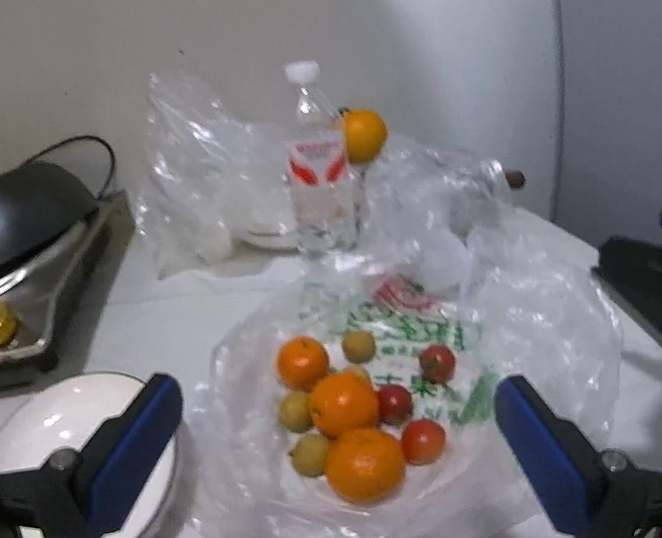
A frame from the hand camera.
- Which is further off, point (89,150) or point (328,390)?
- Point (89,150)
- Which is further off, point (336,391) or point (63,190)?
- Point (63,190)
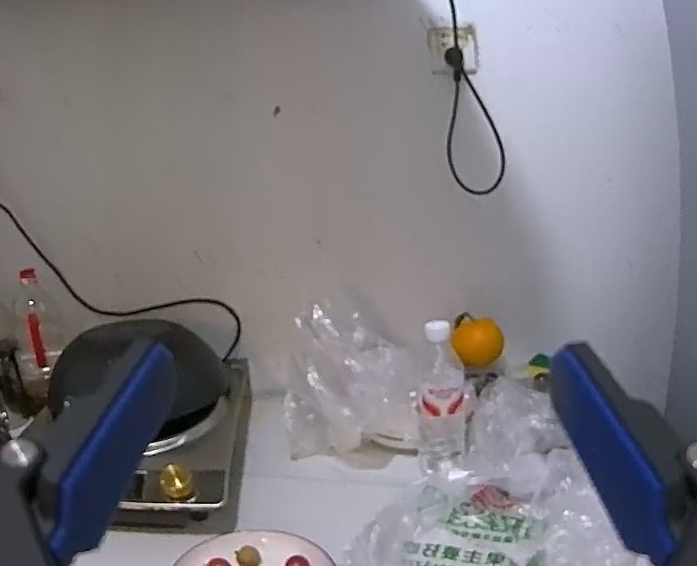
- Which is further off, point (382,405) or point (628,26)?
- Point (628,26)
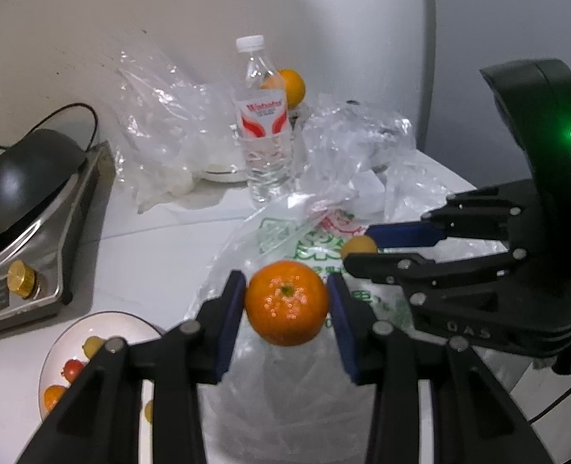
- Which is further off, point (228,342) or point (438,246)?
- Point (438,246)
